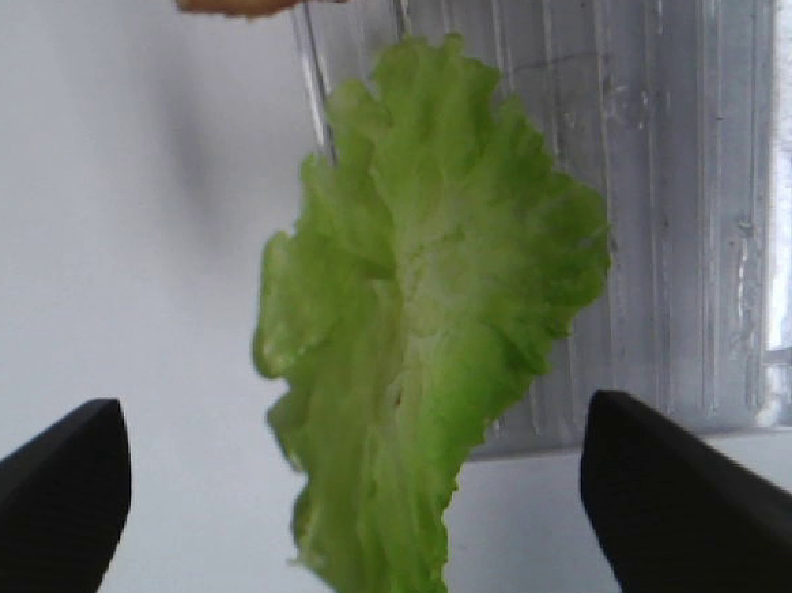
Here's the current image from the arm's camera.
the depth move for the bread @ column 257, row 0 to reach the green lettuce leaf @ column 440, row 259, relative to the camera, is farther
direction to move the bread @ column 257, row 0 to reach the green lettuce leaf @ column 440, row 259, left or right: right
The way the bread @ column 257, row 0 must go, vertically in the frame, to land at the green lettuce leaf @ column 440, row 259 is down.
